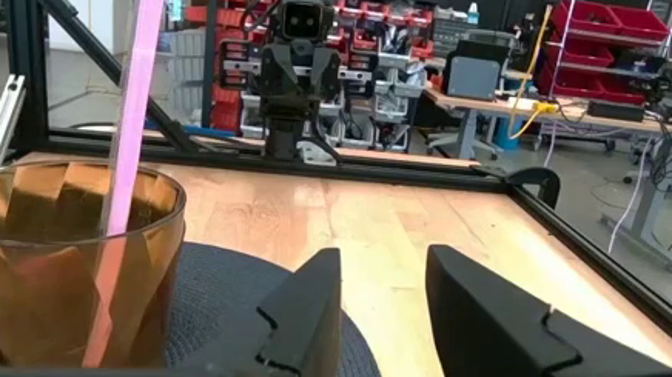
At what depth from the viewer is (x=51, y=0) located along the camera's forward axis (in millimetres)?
641

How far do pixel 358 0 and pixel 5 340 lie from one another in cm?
227.1

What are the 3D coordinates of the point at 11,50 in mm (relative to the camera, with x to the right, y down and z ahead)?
(-434, -185, 654)

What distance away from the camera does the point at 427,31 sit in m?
2.331

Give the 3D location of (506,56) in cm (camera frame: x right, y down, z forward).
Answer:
(80.4, -62.7, 234.9)

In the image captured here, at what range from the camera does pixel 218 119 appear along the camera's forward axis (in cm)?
280.7

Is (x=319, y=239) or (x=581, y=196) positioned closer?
(x=319, y=239)

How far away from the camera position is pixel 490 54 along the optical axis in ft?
7.675

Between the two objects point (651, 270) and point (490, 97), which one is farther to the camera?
point (651, 270)

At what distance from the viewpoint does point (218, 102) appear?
279.7cm

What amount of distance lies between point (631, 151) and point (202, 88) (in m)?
4.526

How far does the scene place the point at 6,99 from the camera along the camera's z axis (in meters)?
0.653

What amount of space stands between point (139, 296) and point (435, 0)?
226.0 cm

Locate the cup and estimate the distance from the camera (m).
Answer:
(54, 270), 0.169 m

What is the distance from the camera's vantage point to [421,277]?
500mm

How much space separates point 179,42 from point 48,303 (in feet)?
9.354

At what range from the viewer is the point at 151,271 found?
0.651 ft

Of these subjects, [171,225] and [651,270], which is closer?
[171,225]
